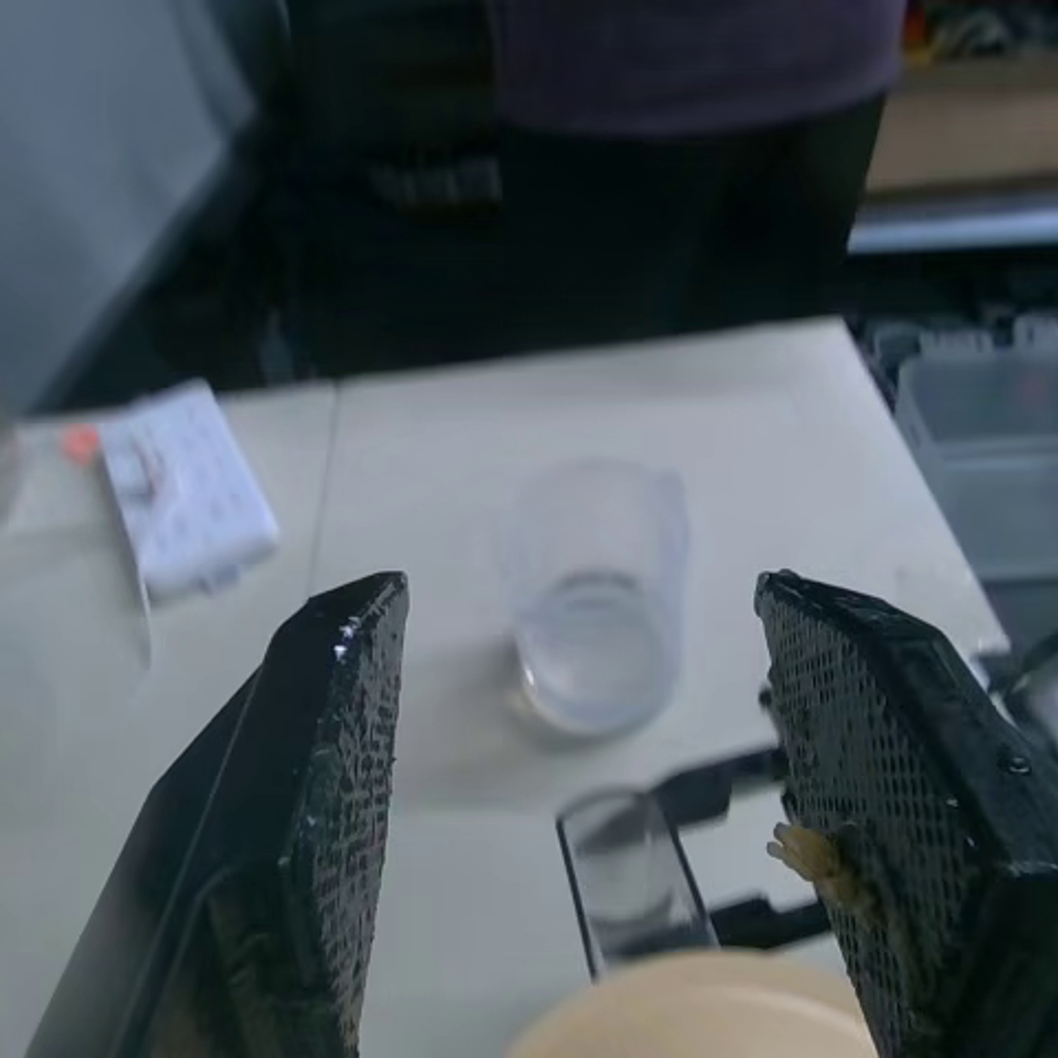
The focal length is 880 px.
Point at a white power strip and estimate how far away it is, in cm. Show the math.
Position in the image: (195, 483)
Edges: (123, 517), (251, 467)
Apparent span = sqrt((251 - 123)^2 + (517 - 467)^2) = 137 px
Physical span ≈ 8.7 cm
Distance = focal length * physical span / apparent span = 880 * 8.7 / 137 = 55.9 cm
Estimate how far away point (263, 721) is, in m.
0.069
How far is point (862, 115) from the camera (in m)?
0.763
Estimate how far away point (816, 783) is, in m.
0.089
